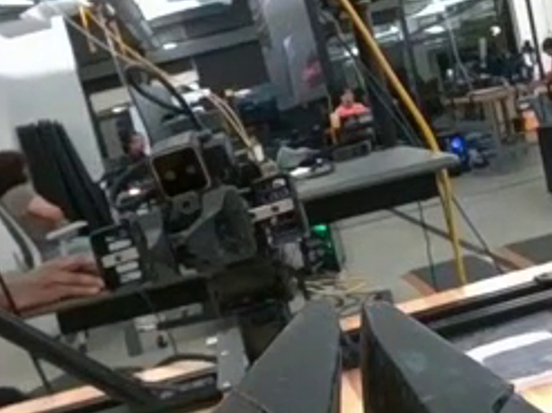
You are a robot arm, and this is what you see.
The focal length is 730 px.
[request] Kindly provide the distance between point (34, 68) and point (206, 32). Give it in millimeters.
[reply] Approx. 1232 millimeters
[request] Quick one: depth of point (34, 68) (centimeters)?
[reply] Approx. 507.2 centimeters
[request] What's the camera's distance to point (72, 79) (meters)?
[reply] Approx. 5.098 meters
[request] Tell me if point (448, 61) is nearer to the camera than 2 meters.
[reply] No
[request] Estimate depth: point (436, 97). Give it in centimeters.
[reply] Approx. 556.6 centimeters
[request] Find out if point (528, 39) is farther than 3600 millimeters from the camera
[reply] Yes
